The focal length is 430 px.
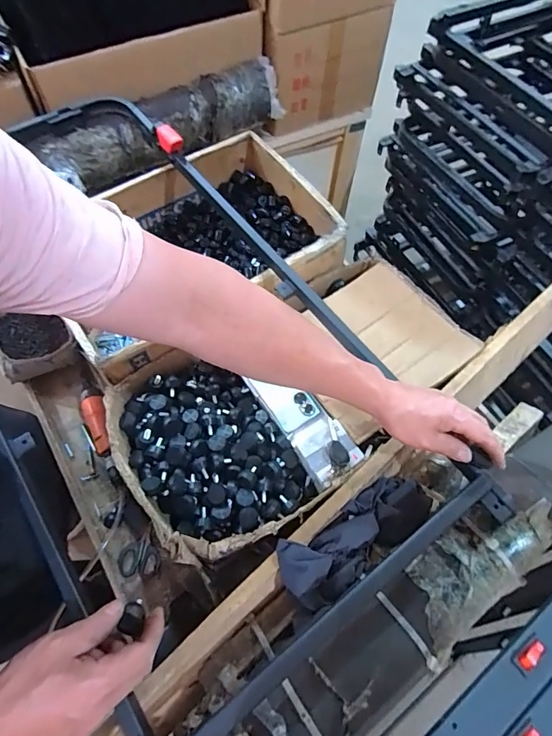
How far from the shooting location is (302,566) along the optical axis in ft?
1.687

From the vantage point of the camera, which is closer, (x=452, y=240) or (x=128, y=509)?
(x=128, y=509)

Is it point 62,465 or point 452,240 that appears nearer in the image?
point 62,465

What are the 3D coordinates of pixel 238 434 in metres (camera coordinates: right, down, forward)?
(-0.061, 0.108, 0.702)

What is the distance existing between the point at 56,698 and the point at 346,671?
29.1 cm

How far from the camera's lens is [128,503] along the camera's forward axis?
76.1 cm

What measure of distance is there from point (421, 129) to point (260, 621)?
1.382m

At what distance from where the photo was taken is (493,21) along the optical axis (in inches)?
45.48

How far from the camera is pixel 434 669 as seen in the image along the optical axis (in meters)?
0.490

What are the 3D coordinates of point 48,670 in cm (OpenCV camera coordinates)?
(-18.7, 24.9, 35.2)

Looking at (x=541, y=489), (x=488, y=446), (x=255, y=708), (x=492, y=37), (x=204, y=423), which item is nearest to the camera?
(x=255, y=708)

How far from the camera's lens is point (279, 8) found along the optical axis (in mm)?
973

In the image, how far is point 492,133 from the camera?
110.5 centimetres

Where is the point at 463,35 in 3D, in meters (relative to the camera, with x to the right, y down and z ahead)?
(0.480, -0.850, 1.095)

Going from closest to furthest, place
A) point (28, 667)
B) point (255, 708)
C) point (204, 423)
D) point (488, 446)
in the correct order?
point (28, 667)
point (255, 708)
point (488, 446)
point (204, 423)

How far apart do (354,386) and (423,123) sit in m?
1.153

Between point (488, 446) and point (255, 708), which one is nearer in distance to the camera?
point (255, 708)

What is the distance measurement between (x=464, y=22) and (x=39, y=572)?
1559 millimetres

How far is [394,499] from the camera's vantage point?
586mm

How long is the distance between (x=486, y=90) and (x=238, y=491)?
1.166 m

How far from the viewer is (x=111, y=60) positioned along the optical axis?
3.001ft

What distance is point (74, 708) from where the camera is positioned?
1.108 feet

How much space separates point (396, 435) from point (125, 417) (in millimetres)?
435
